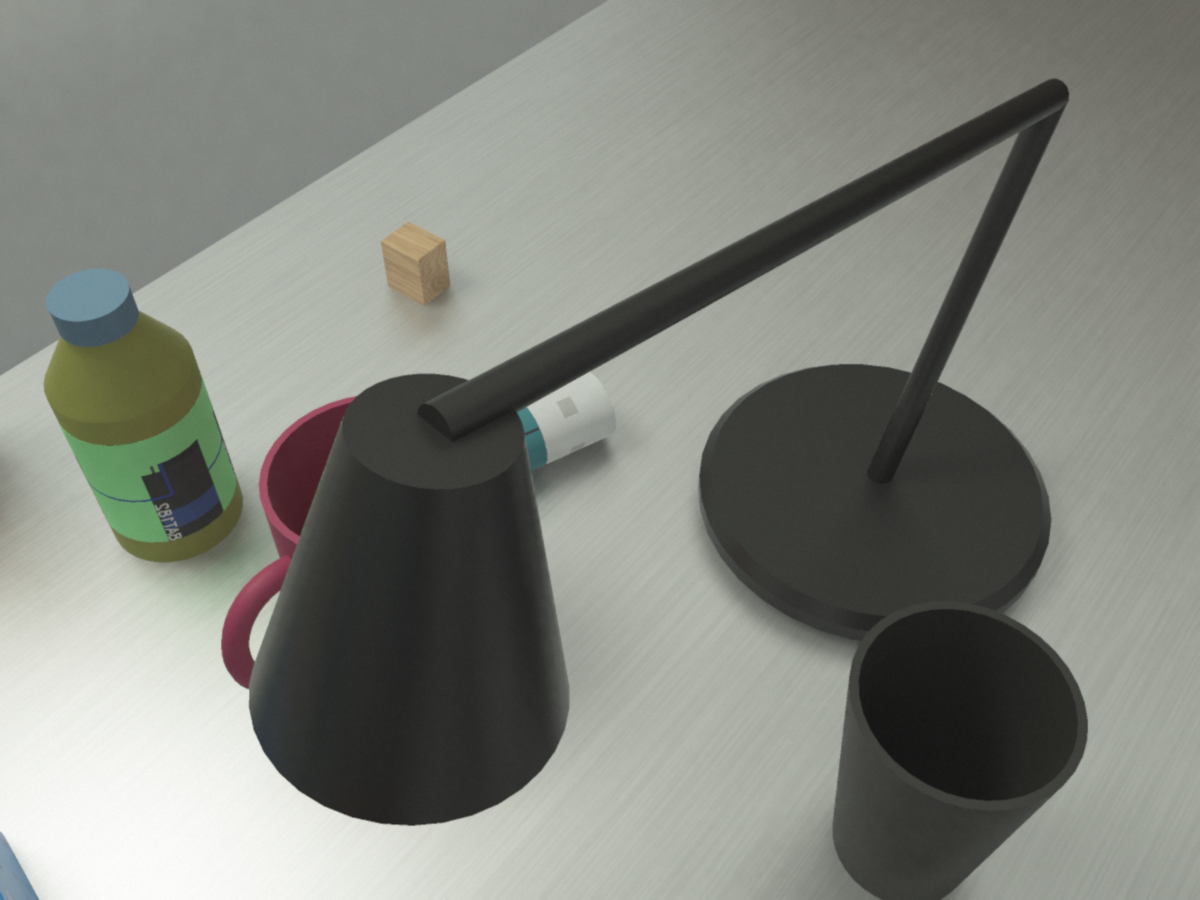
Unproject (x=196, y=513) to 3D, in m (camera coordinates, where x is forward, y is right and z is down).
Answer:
(0.510, -0.174, 0.027)

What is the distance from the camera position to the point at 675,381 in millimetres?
602

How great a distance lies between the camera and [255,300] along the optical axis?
25.19 inches

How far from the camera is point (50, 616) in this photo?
506 millimetres

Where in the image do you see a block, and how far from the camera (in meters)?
(416, 263), 0.616 meters

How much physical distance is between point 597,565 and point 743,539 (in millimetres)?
66

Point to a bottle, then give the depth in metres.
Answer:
(139,421), 0.461 metres

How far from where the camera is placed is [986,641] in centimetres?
39.3

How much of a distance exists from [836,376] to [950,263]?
0.448 feet

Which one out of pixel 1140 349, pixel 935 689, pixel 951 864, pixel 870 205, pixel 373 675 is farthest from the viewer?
pixel 1140 349

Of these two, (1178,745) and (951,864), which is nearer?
(951,864)

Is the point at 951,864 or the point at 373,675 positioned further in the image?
the point at 951,864

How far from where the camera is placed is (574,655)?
0.49 meters

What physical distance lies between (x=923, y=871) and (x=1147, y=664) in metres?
0.17

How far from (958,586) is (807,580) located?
6.3 centimetres

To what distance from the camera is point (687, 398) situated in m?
0.59

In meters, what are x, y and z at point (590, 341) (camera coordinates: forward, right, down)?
(0.283, -0.002, -0.026)

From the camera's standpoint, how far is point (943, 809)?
34.8 centimetres

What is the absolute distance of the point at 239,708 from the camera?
477mm
